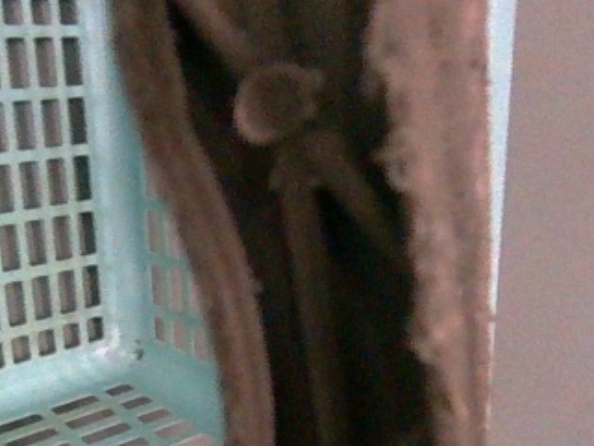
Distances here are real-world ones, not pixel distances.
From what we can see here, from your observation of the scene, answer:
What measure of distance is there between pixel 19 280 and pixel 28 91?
8.7cm

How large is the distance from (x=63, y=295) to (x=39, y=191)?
0.05m

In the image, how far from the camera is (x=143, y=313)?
37.3 cm

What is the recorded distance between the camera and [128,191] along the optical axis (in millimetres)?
358

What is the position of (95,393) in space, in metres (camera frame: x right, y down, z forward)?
(-0.098, 0.083, 0.347)

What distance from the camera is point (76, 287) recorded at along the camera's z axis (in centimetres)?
35.4

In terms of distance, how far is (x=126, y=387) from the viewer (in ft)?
1.15

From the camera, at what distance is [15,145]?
324 millimetres

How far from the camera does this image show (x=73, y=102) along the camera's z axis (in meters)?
0.34

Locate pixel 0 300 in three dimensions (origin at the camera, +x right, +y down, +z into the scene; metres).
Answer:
(-0.138, 0.036, 0.331)

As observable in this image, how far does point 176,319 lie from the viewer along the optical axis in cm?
35.2

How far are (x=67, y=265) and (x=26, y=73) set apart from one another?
0.299ft

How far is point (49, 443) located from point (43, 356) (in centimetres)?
5.0

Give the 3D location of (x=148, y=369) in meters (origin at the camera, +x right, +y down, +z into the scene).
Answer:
(-0.074, 0.073, 0.362)

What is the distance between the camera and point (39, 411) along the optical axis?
33.3 centimetres

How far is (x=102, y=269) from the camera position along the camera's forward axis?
360 mm
